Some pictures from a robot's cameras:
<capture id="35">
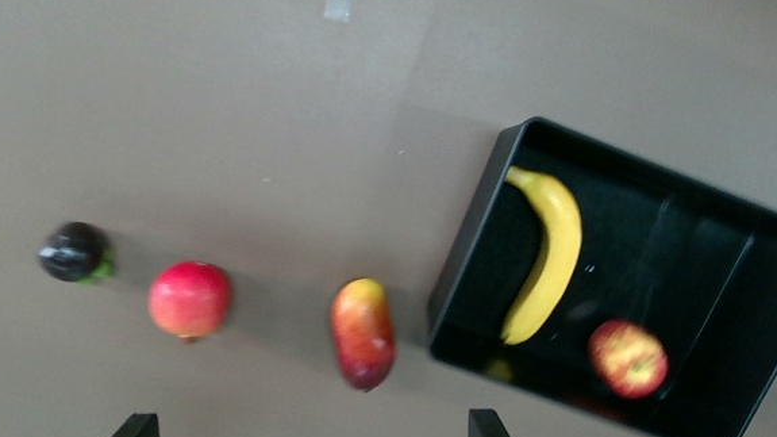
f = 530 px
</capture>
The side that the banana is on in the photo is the right.
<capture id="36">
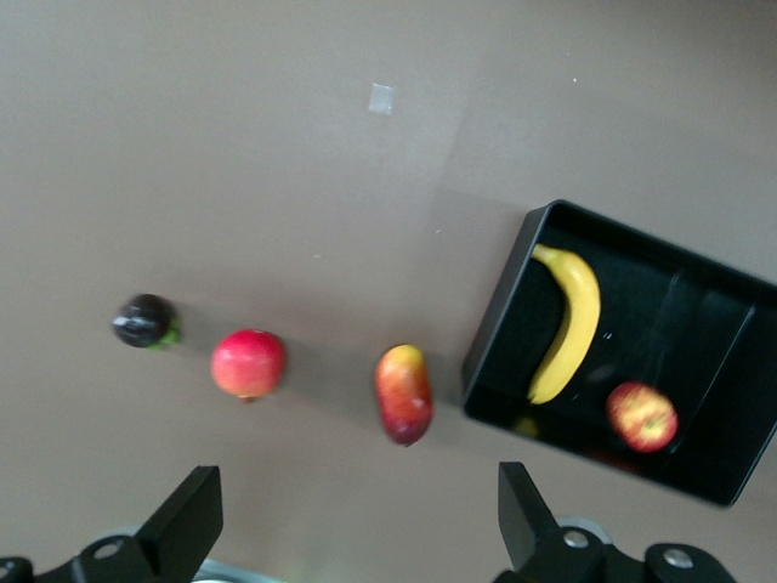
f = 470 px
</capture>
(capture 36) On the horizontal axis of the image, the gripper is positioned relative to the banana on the left.
